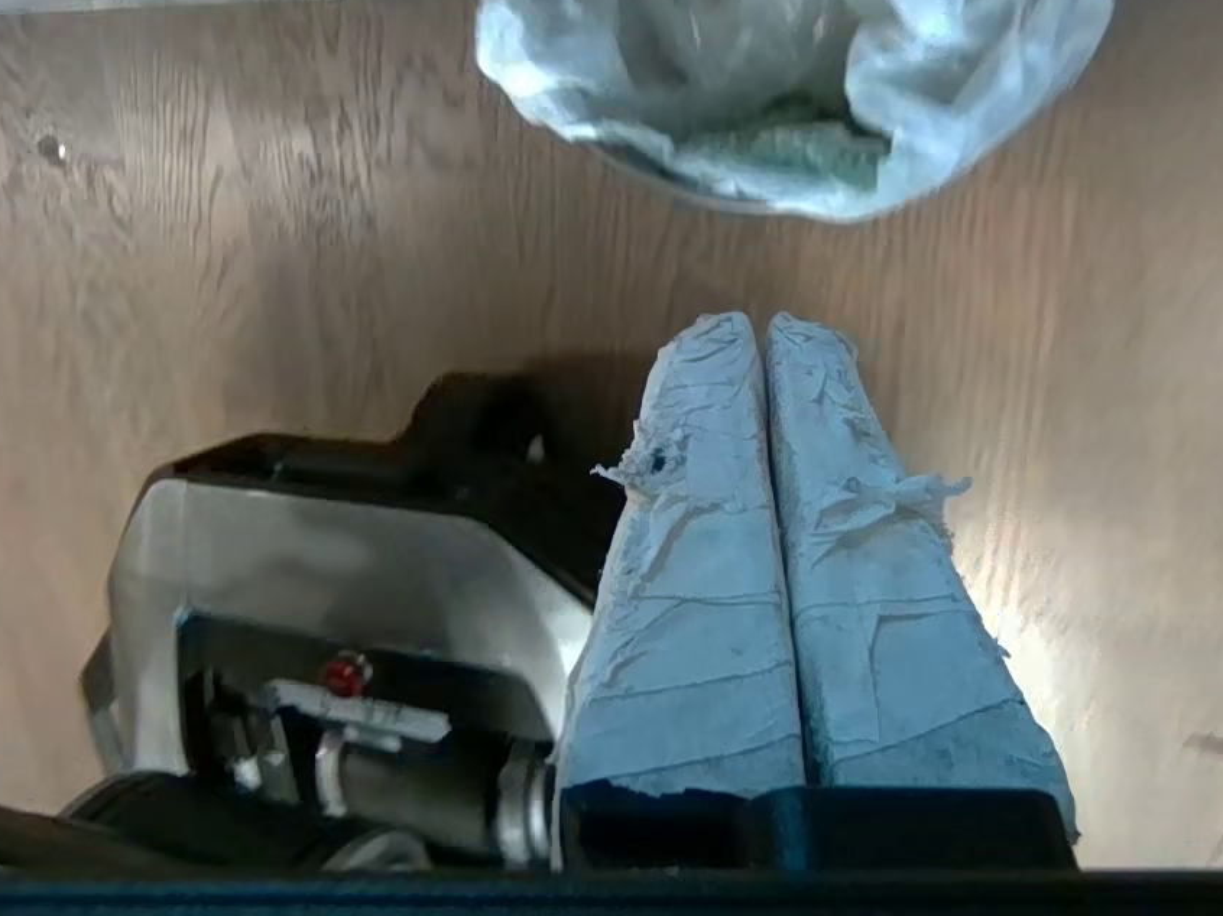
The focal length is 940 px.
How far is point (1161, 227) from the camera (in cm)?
55.3
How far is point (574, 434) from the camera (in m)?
0.75
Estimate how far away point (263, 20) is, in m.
0.72
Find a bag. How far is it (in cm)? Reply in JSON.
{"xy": [905, 51], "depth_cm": 29.6}
